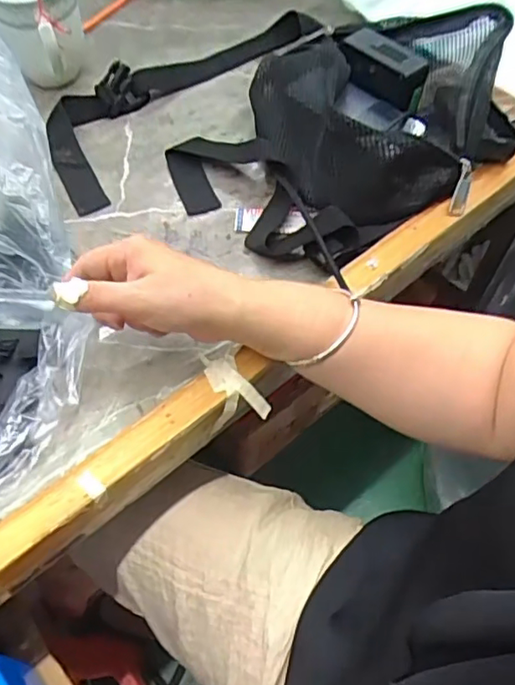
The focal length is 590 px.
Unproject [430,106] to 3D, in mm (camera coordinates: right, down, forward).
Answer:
(162, -220, 618)

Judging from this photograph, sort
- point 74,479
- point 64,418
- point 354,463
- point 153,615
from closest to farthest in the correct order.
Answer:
1. point 74,479
2. point 64,418
3. point 153,615
4. point 354,463

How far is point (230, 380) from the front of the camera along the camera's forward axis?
1.383ft

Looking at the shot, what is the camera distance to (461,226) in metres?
0.537

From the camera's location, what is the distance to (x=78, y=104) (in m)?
0.615

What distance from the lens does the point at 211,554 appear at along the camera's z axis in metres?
0.447

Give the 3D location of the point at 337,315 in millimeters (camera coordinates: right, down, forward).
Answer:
(51, -16, 398)

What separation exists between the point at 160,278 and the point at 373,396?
0.164 metres

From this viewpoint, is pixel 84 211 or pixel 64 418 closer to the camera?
pixel 64 418

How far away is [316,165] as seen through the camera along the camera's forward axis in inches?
20.42

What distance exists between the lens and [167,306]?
374 millimetres

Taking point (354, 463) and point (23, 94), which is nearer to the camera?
point (23, 94)

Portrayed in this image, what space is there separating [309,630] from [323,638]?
0.021 m

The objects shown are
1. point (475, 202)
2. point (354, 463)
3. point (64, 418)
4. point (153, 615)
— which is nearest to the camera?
point (64, 418)

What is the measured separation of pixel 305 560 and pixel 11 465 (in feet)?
0.748

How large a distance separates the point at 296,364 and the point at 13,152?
266 mm

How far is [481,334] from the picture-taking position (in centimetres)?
41.4

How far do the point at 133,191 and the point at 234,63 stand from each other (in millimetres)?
209

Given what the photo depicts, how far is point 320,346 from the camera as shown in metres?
0.398

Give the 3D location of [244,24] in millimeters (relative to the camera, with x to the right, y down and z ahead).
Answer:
(-18, -356, 732)

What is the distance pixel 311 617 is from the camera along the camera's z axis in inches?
15.41

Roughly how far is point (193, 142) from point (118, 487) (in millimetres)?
350

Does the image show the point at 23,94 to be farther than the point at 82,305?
Yes
